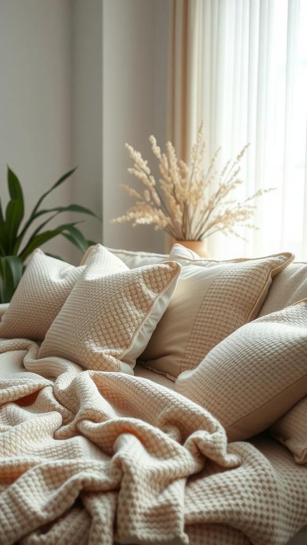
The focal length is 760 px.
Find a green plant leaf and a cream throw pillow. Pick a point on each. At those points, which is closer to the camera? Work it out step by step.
Green plant leaf: pixel (13, 209), depth: about 293.7 cm
Cream throw pillow: pixel (207, 307), depth: about 201.3 cm
Comparison: 201.3 < 293.7
Closer to the camera: cream throw pillow
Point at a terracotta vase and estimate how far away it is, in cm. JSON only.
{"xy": [195, 247], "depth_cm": 277.2}
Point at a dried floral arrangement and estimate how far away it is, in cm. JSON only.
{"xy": [188, 194], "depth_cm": 279.7}
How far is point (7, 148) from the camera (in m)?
3.351
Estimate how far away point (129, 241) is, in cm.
340.0
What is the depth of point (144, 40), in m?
3.328
